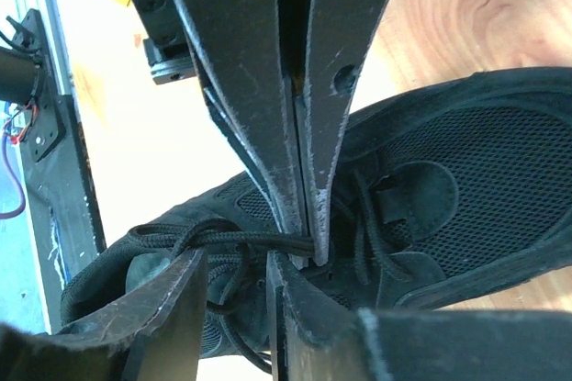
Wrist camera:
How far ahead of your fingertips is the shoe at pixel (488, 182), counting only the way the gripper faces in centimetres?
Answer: 1.2 cm
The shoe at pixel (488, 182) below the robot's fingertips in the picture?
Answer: no
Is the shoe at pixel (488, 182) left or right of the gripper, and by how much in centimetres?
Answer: 8.8 cm right
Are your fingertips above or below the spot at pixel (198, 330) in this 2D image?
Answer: above
